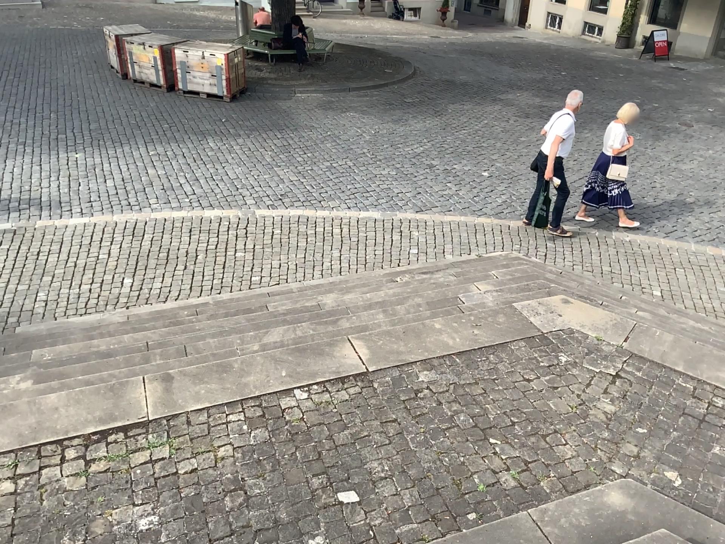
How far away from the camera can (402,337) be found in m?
3.76

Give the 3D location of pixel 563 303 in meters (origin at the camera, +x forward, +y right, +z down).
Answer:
(4.13, 1.42, 0.21)

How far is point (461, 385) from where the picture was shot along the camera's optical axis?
10.9 feet

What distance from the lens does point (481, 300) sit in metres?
4.45

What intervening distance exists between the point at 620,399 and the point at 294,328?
2161 mm

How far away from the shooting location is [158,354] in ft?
13.1

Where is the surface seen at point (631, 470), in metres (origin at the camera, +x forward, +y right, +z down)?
(2.81, 1.29, 0.93)

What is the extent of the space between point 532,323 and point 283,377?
1665mm

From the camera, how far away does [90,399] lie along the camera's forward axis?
314 cm

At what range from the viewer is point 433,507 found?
8.54 feet

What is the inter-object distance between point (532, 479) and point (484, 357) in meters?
0.92

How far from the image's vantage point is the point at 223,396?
3141 mm

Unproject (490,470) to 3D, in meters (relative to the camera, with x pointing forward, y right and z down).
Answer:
(2.81, 0.62, 0.92)

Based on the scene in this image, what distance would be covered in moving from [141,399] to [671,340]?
3.15 meters

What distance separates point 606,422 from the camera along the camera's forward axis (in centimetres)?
311

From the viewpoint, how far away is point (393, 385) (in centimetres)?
332
